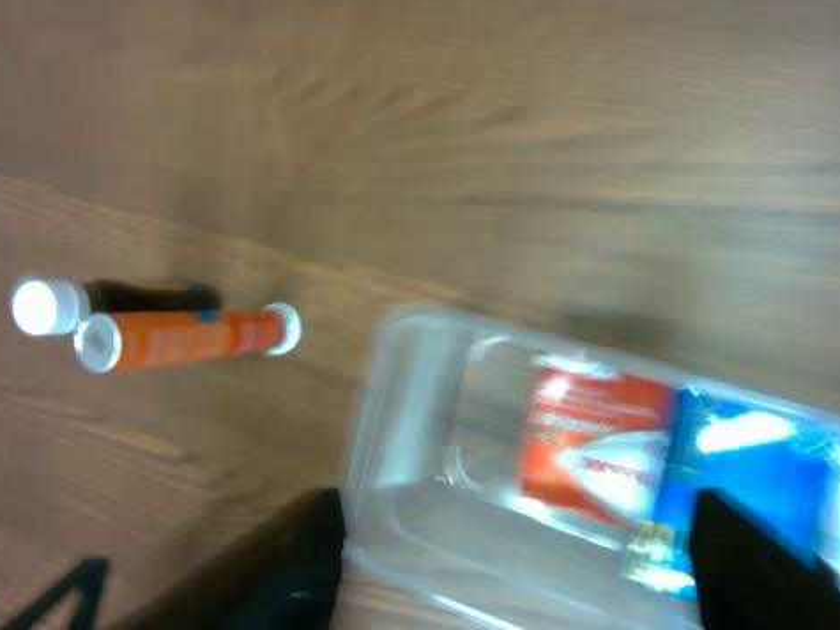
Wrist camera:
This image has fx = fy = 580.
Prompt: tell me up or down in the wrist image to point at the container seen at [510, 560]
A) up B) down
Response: B

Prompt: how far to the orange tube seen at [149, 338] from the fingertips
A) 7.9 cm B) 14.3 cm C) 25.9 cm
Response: C

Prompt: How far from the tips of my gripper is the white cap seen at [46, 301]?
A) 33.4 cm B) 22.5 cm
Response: A

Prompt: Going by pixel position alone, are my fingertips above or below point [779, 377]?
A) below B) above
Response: A

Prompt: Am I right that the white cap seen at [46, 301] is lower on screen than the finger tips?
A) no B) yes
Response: A

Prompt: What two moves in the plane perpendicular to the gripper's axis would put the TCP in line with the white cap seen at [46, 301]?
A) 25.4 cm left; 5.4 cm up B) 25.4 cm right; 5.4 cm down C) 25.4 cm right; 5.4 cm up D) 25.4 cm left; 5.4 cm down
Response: D

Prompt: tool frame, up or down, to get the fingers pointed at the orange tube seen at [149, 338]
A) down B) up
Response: A

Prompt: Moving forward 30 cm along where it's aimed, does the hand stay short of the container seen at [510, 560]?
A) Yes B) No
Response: B

